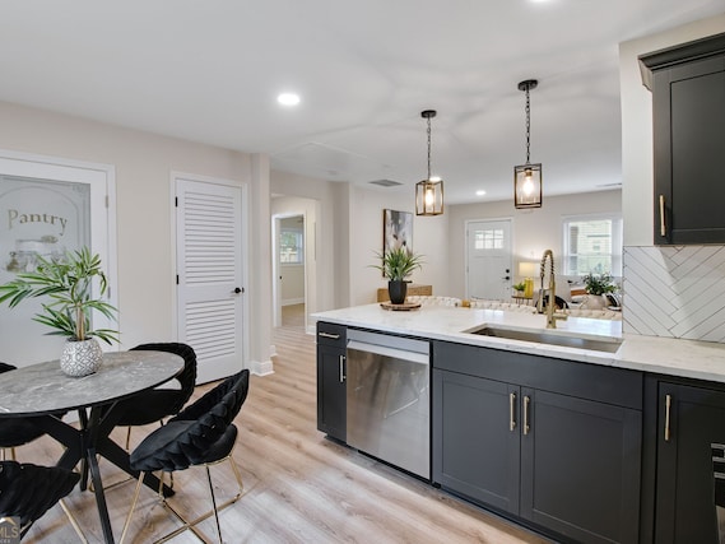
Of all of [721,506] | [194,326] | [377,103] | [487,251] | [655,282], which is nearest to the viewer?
[721,506]

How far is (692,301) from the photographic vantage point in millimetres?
2058

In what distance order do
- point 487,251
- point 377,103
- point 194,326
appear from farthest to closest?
point 487,251 → point 194,326 → point 377,103

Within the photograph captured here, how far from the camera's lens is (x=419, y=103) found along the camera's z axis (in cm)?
303

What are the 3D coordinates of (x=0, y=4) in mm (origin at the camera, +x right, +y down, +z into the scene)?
(-1673, -1235, 1717)

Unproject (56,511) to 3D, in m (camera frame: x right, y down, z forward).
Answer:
(-1.64, 1.28, 2.00)

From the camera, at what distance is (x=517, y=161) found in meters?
4.94

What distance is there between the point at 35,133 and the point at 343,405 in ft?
10.3

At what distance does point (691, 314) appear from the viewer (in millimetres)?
2060

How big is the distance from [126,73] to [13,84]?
0.84m

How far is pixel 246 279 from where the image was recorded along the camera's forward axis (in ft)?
14.3

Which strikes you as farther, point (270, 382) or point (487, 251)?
point (487, 251)

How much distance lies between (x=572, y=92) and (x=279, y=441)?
3353 mm

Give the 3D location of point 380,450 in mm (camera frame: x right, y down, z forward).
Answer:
(109, 1131, 2456)

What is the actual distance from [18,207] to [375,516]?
3335mm

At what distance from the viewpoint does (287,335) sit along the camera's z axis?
656 cm

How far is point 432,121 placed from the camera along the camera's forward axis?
3.46 m

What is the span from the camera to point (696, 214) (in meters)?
1.78

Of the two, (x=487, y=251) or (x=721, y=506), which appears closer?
(x=721, y=506)

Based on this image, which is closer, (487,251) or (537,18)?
(537,18)

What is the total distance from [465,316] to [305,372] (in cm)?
243

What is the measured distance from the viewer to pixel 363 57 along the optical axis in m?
2.30

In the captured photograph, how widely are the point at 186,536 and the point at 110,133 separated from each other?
3.20 metres
